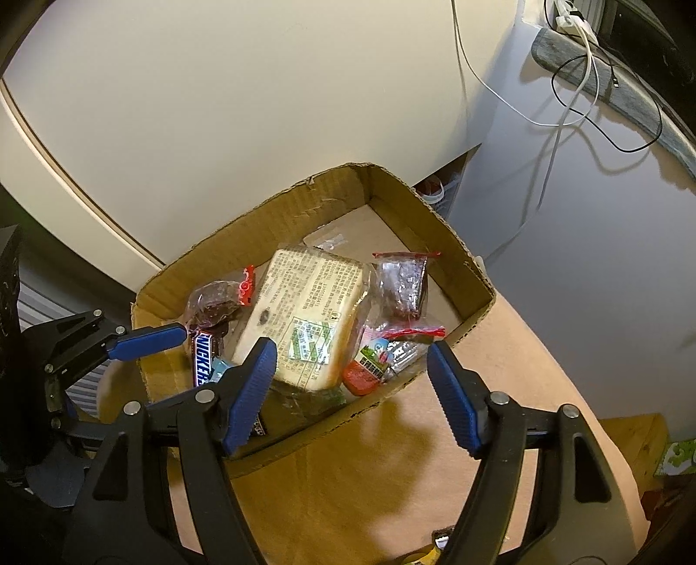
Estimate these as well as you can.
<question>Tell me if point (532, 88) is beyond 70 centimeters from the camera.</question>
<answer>no</answer>
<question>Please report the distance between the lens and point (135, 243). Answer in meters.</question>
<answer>Maybe 0.185 meters.</answer>
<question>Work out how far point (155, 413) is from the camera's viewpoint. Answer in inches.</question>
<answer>It's roughly 2.4 inches from the lens.</answer>
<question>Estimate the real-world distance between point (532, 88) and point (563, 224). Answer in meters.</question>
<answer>It's about 0.299 meters.</answer>
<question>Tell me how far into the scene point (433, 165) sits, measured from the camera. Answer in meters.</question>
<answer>The camera is 0.456 meters from point (433, 165).</answer>
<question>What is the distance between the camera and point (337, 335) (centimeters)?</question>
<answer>Looks like 18.4 centimeters.</answer>
